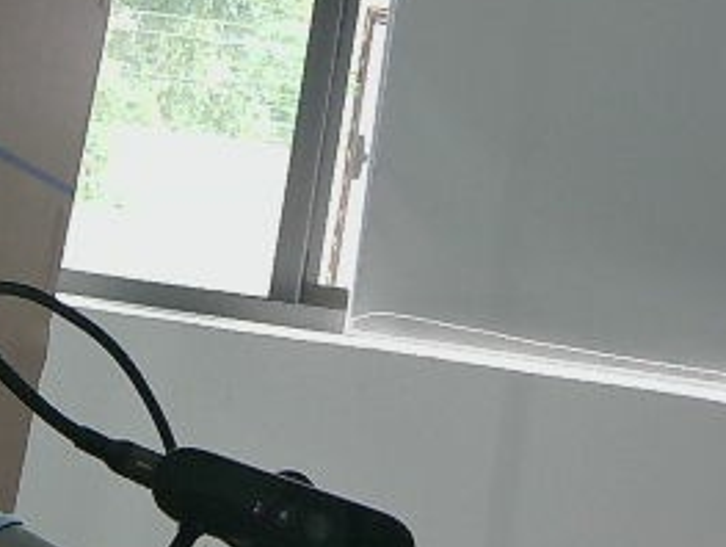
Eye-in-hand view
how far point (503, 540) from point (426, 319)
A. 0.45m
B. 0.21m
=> A
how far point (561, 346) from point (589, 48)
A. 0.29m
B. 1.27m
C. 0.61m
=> C
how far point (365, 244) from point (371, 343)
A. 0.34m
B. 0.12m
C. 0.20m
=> C
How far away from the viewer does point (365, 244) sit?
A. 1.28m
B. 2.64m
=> B
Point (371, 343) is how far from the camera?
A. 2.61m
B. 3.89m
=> A
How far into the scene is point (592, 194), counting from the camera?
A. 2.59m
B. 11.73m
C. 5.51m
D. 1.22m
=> A
